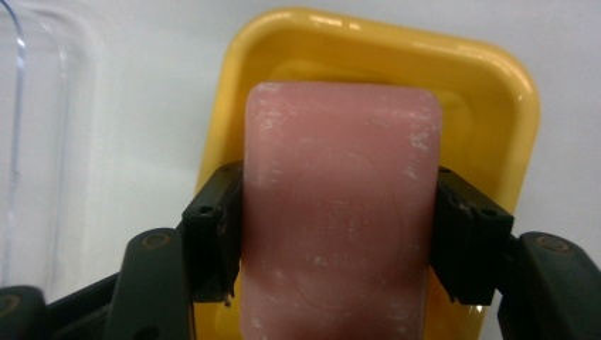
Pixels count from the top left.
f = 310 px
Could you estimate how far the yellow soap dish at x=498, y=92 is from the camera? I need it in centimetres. 8.8 cm
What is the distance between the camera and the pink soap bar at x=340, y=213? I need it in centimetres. 7.0 cm
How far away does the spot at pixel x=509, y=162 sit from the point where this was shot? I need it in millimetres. 86 mm
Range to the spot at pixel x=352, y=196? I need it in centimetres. 6.9 cm
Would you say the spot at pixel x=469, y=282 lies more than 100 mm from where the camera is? no
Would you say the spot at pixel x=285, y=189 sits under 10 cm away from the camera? yes
